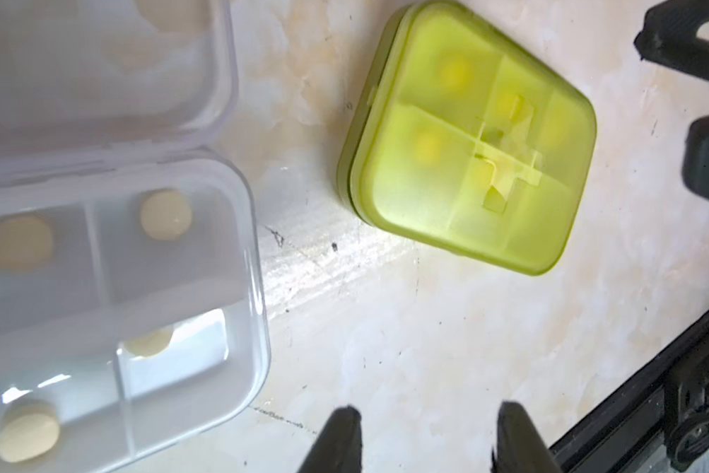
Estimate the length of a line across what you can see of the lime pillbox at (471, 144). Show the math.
Actual size ≈ 6.9 cm
Edges: (437, 247), (508, 37)
Size in pixels = √((508 − 437)² + (247 − 37)²) = 222 px
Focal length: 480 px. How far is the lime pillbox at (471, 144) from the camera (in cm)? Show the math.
Depth = focal length × actual size / size in pixels = 480 × 6.9 / 222 = 14.9 cm
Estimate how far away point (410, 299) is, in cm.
17.4
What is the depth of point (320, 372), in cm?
15.6
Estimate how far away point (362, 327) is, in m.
0.16
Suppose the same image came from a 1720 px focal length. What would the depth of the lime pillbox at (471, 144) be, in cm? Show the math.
Depth = focal length × actual size / size in pixels = 1720 × 6.9 / 222 = 53.5 cm
